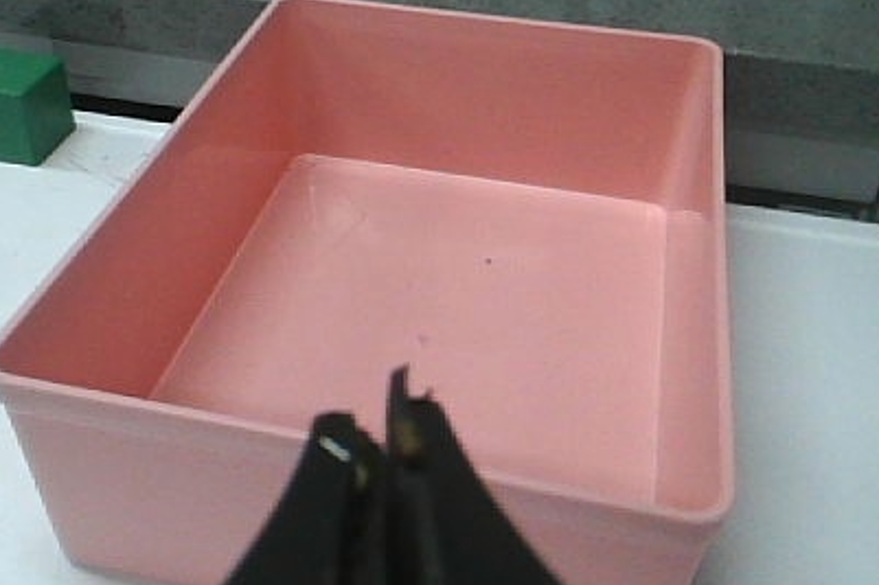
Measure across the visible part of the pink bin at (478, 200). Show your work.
True span: about 23.7 cm
Edge pixels: (68, 254), (726, 356)
Apparent span = sqrt((726 - 68)^2 + (356 - 254)^2) = 666 px
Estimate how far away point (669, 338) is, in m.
0.494
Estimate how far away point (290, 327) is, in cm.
51.7
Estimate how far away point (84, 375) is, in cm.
42.0
